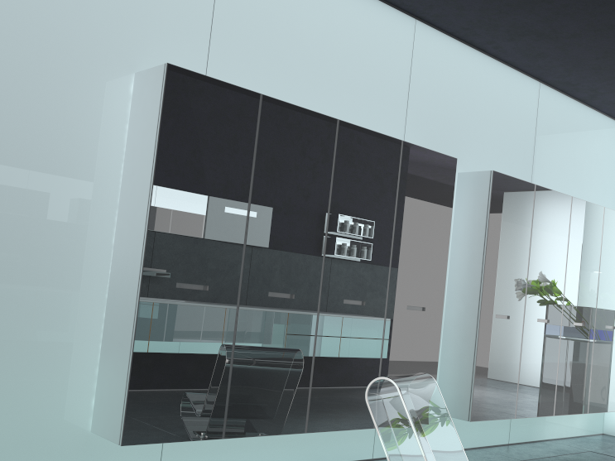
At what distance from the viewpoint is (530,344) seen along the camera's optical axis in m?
6.85

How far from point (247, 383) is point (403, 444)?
106 cm

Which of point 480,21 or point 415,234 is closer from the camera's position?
point 415,234

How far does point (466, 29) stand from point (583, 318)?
324 cm

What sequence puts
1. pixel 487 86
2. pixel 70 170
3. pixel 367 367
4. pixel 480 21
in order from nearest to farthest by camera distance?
1. pixel 70 170
2. pixel 367 367
3. pixel 480 21
4. pixel 487 86

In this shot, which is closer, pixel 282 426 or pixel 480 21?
pixel 282 426

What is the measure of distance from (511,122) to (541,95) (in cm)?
64

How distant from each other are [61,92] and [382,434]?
9.02 feet

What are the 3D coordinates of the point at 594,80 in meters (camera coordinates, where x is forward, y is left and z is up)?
(7.42, -2.95, 1.54)

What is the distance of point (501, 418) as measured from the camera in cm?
655

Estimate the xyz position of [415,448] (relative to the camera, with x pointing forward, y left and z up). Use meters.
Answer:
(4.59, -0.68, -1.39)

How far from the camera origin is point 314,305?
5090mm

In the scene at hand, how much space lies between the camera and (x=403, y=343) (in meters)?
5.69

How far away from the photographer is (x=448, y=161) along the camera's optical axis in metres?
6.03

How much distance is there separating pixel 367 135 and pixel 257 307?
5.16 feet

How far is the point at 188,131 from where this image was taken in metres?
4.44

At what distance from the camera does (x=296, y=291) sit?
4.99 meters

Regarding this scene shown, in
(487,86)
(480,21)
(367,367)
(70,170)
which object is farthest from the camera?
(487,86)

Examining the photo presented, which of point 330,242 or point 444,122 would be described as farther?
point 444,122

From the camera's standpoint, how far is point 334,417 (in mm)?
5218

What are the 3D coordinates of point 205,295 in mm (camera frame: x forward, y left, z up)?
(4522, 621, -396)

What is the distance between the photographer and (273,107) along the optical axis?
486 centimetres

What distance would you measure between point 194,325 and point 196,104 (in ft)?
4.38
